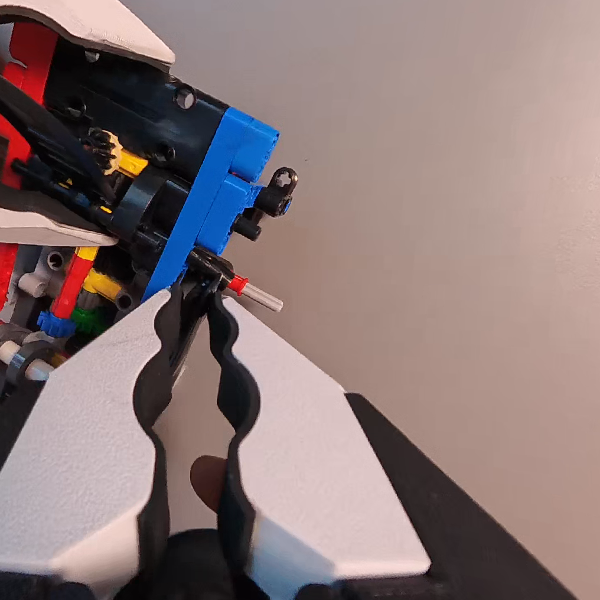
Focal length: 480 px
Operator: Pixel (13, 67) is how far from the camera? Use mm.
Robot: 139 mm.
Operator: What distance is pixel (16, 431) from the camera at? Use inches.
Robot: 2.9 in.
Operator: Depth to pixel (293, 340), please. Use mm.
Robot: 194 mm.
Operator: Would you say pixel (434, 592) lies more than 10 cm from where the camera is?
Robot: No.
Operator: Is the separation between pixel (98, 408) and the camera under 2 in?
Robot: No.
